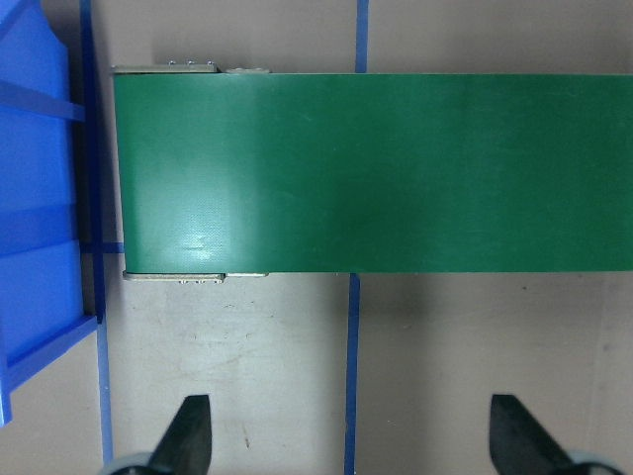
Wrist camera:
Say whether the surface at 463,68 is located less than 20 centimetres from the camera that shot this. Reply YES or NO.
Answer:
NO
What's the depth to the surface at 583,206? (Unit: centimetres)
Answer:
about 35.5 centimetres
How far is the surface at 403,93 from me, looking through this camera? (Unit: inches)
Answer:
about 13.5 inches
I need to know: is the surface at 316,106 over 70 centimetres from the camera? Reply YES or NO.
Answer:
NO
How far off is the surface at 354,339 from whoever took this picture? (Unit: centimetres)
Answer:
about 44.1 centimetres
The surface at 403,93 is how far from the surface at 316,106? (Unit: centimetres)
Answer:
about 6.6 centimetres
